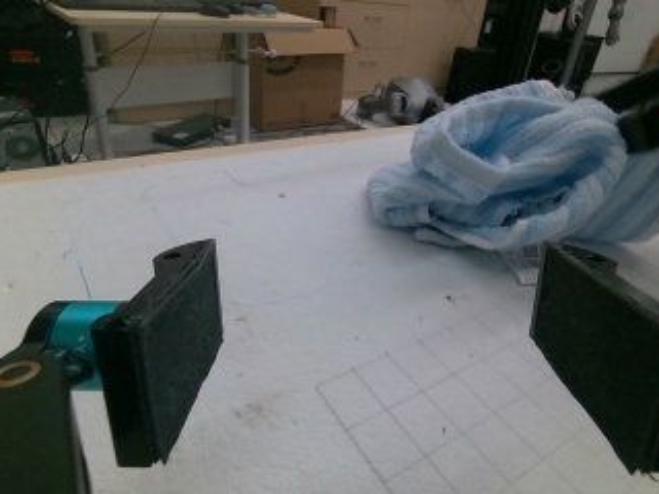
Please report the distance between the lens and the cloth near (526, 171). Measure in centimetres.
Approx. 26.2 centimetres.
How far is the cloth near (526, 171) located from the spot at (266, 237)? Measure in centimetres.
Approx. 16.4 centimetres.
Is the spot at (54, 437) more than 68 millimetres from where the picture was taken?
No.
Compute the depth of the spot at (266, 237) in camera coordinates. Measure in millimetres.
Approx. 292 millimetres.
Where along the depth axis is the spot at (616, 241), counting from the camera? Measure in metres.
Approx. 0.313 metres.
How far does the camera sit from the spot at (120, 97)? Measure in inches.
Approx. 67.9 inches.
